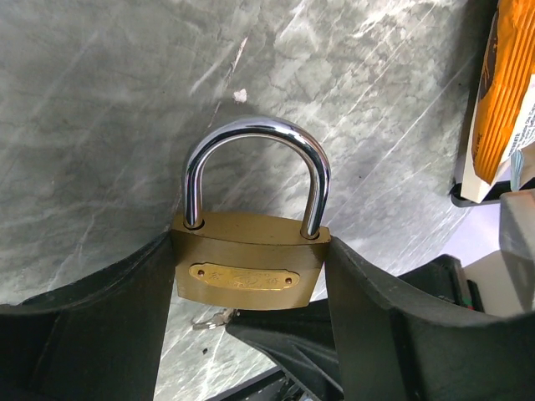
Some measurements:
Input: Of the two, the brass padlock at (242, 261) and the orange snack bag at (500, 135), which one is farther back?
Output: It's the orange snack bag.
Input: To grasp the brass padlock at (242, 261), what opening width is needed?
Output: I'd estimate 0.06 metres.
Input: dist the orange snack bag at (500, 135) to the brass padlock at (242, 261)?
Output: 0.18 metres or so.
